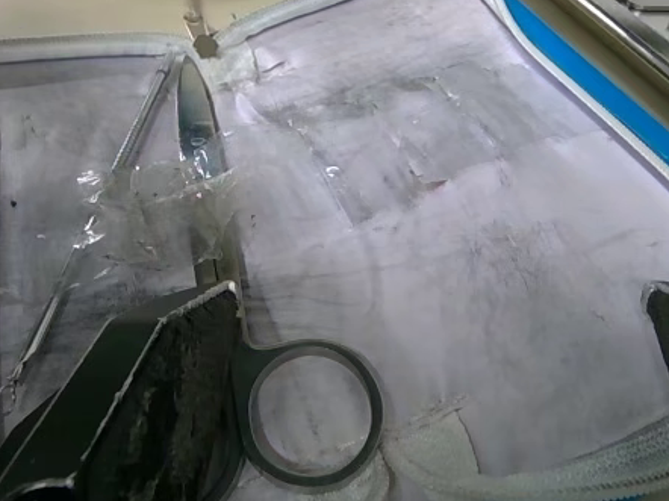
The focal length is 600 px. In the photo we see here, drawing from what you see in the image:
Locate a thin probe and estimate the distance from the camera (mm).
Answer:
(56, 303), 108 mm

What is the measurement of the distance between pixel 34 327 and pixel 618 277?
0.343 ft

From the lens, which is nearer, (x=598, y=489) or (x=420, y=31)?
(x=598, y=489)

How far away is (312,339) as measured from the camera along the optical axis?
0.106 metres

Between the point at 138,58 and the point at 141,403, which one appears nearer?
the point at 141,403

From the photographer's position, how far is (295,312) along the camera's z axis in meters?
0.110

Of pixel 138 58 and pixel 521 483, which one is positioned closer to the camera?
pixel 521 483

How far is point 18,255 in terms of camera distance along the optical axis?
115 millimetres

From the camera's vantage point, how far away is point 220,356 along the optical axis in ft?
0.302

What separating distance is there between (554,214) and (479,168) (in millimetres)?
20

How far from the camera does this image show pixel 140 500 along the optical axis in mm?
64

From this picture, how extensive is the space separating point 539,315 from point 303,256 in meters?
0.046

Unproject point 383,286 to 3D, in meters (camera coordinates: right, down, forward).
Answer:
(0.009, 0.007, 0.113)

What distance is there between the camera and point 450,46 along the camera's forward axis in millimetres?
166

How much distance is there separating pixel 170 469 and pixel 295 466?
0.083ft

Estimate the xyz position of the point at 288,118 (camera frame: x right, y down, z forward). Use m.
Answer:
(-0.011, -0.032, 0.147)

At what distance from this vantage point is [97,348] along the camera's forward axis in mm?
71

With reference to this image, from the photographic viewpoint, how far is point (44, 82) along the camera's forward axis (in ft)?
0.500
